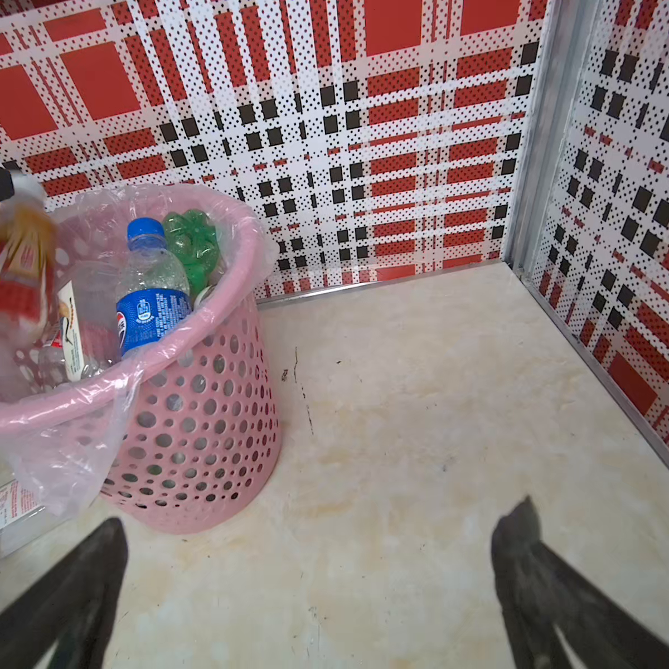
[request] If you covered the half of the photo that doesn't show the liner seen at <66, 464>, which half would stay visible, right or left?
[reply] left
[request] Scanning the image from left to right, would you reach the blue-capped bottle seen at <149, 290> before or after the gripper?
[reply] before
[request] If this photo were printed on thin paper and viewed through the back against a light, would the blue-capped bottle seen at <149, 290> appear to the left or right of the brown bottle seen at <7, 267>?
[reply] left
